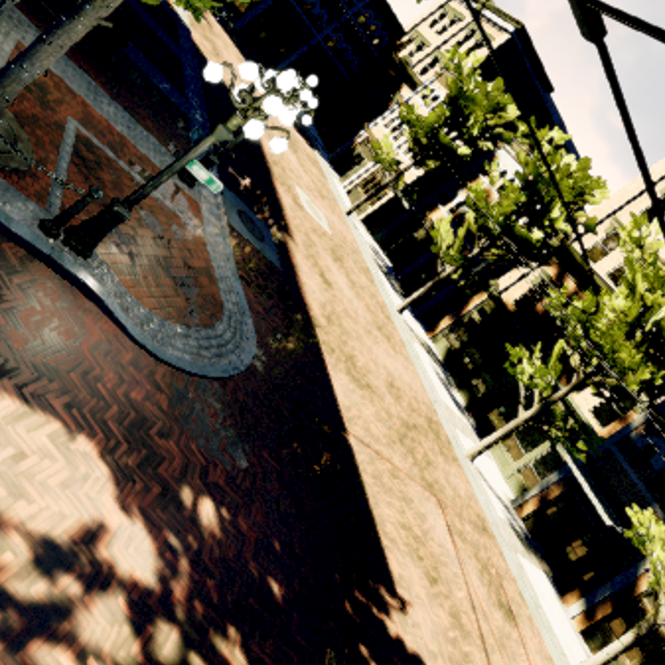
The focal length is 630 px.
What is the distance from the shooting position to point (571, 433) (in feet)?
68.2

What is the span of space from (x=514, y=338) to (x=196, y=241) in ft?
60.3

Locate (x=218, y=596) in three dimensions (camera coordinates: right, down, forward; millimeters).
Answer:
(-1172, 2812, 7372)

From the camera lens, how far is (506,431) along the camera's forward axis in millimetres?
21115

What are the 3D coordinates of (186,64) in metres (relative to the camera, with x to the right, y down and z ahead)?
(-4.94, -9.33, 21.73)

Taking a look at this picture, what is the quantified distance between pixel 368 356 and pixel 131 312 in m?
10.6

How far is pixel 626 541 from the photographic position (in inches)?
746

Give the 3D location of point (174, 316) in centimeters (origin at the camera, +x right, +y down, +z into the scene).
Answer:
(-240, -30, 1030)

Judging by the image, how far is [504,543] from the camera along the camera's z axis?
1859cm

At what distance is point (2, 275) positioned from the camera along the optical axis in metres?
7.52

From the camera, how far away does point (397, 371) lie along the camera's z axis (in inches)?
831

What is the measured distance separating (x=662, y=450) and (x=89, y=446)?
19.5 m

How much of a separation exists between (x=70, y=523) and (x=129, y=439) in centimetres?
150

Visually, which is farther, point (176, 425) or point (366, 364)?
point (366, 364)

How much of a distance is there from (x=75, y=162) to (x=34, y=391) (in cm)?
491

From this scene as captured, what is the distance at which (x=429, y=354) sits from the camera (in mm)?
27709

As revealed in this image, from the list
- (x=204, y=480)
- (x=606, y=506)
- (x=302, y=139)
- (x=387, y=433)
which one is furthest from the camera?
(x=302, y=139)

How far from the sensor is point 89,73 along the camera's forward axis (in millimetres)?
13314

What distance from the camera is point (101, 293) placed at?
871 centimetres

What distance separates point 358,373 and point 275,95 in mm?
10183

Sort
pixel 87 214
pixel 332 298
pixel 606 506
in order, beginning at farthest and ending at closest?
1. pixel 606 506
2. pixel 332 298
3. pixel 87 214

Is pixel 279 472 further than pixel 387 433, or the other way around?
pixel 387 433

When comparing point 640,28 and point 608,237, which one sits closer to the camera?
point 640,28
